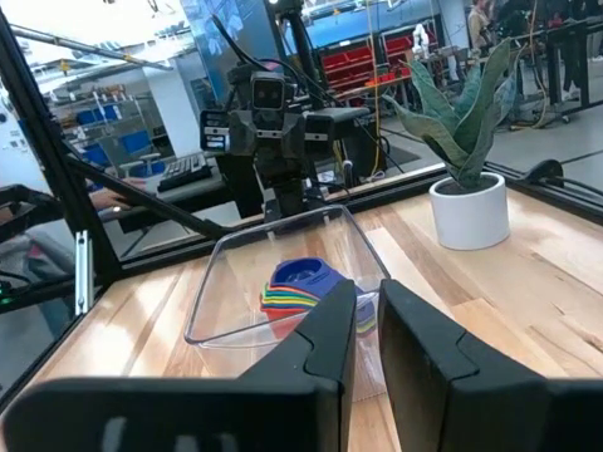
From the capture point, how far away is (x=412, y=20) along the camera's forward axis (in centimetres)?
390.6

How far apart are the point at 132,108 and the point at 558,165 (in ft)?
14.530

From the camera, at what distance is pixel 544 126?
4.114m

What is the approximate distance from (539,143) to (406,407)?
4273 millimetres

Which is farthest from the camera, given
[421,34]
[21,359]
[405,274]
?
[421,34]

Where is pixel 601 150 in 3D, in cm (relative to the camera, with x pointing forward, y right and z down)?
(308.9, 240.5, -61.1)

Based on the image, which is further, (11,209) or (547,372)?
(11,209)

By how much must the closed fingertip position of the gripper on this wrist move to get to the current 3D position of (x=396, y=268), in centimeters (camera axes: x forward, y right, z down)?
(41.3, 10.6, 3.6)

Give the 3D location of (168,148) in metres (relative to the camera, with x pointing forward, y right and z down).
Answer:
(4.504, -1.425, -0.836)

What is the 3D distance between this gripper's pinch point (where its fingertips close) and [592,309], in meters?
0.341

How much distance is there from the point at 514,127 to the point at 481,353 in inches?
198.52

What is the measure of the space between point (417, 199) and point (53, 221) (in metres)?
0.691

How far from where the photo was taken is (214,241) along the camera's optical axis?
788mm

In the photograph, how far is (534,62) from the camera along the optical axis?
3995mm

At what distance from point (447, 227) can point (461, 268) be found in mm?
64

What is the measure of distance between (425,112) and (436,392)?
482mm

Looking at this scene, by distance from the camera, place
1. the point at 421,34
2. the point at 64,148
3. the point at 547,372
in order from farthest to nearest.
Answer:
the point at 421,34 → the point at 64,148 → the point at 547,372

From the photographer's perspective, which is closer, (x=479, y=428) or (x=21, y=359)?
(x=479, y=428)

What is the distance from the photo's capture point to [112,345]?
541mm

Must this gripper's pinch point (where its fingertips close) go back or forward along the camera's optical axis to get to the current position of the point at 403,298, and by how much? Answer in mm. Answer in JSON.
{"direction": "back", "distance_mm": 19}

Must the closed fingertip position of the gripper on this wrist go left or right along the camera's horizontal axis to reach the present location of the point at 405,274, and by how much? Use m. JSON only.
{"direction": "right", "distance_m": 0.112}

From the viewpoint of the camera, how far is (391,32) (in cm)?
391.6

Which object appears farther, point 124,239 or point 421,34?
point 421,34

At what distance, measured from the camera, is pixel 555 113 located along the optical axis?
4176 millimetres

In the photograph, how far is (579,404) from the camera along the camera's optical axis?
3.4 centimetres

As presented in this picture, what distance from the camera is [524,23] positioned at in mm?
3885

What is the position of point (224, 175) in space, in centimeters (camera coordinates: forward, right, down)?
(111.5, -20.6, -13.7)
